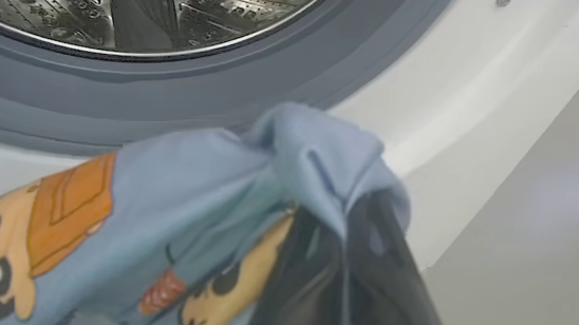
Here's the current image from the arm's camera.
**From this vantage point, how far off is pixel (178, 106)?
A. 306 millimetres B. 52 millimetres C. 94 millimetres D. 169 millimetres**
A.

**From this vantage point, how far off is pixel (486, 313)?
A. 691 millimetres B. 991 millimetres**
A.

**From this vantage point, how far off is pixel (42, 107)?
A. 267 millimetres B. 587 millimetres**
A.

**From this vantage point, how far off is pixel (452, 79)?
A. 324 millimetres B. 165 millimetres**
A.

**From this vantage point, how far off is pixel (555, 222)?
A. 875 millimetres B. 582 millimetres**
A.

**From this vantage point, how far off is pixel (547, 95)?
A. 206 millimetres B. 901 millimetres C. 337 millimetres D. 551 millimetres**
C.

